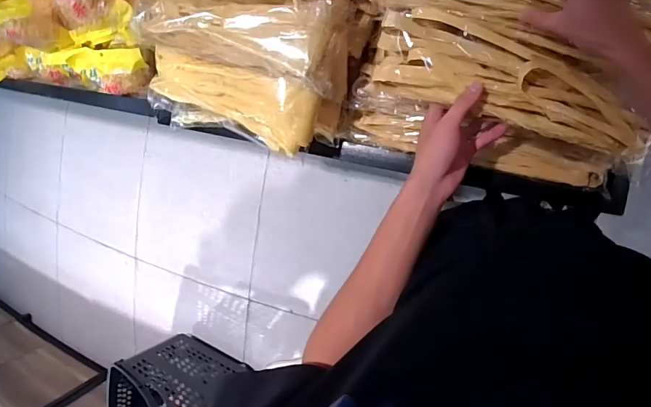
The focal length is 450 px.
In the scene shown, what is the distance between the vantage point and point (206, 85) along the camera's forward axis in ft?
2.033

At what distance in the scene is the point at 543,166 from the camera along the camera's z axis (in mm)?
584

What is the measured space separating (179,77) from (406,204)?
400mm

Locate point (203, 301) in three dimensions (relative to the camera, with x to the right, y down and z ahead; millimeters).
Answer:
(-535, 422, 1855)

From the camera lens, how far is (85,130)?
6.516 ft

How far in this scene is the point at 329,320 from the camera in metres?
0.478

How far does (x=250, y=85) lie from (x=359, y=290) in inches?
12.19

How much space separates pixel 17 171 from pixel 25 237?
40.2 cm

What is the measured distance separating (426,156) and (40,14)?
0.784 m

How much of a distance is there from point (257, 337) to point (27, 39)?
1.416 metres

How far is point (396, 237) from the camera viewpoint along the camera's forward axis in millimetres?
484

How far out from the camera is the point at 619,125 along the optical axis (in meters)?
0.448

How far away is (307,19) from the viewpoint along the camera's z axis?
515 millimetres

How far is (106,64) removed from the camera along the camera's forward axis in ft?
2.346

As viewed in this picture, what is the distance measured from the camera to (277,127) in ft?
1.932

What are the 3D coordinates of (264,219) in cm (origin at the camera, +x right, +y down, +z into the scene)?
(-23.1, 6.3, 169.3)

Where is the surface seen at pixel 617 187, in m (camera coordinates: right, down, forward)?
(0.427, -0.019, 0.559)
